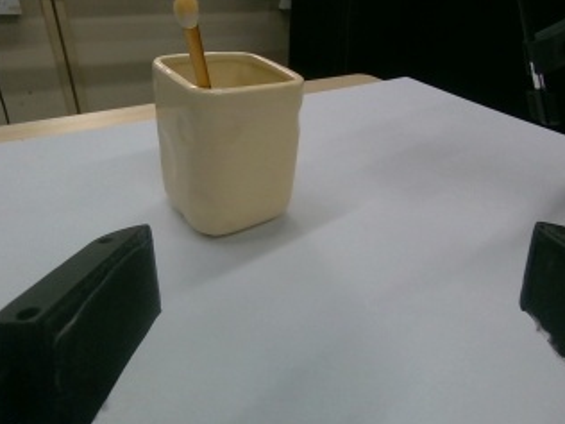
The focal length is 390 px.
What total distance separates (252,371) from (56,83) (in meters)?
1.41

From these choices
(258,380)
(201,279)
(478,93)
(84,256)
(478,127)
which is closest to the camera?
(84,256)

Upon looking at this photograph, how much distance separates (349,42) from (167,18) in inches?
26.97

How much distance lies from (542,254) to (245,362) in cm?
16.5

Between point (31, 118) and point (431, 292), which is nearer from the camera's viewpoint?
point (431, 292)

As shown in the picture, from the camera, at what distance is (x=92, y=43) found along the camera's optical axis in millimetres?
1316

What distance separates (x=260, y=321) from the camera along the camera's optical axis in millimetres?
228

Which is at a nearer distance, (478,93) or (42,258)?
(42,258)

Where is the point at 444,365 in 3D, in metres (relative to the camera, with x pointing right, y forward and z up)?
(0.090, 0.211, -0.086)

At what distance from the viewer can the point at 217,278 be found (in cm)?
25.4

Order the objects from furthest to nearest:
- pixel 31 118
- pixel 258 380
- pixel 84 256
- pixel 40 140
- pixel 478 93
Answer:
1. pixel 31 118
2. pixel 478 93
3. pixel 40 140
4. pixel 258 380
5. pixel 84 256

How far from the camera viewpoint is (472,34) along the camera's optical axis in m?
1.06

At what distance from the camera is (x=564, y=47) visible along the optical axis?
0.808 ft

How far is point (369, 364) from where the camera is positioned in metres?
0.21

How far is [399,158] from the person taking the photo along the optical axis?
42.2cm

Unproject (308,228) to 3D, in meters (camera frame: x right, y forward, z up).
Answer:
(0.021, 0.305, -0.013)

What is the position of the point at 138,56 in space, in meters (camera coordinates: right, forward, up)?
(-0.521, 1.431, 0.566)

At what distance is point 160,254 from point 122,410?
4.20 inches

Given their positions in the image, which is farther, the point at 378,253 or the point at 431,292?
the point at 378,253

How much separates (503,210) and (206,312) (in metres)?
0.28

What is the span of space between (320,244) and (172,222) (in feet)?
0.37

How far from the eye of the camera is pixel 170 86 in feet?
0.79

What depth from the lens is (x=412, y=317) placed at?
238 millimetres
